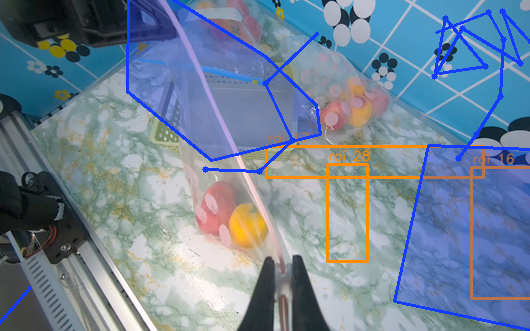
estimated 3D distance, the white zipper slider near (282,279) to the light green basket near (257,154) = 322 millimetres
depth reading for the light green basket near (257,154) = 399 millimetres
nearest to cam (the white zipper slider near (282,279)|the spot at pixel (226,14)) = The white zipper slider near (282,279)
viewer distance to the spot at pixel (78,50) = 466 millimetres
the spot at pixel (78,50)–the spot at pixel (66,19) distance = 475 millimetres
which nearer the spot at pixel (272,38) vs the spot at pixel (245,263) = The spot at pixel (245,263)
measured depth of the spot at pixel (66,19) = 153 millimetres
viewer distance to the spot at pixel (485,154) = 459 millimetres
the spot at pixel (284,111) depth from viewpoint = 490 millimetres
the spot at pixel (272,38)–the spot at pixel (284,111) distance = 254 millimetres
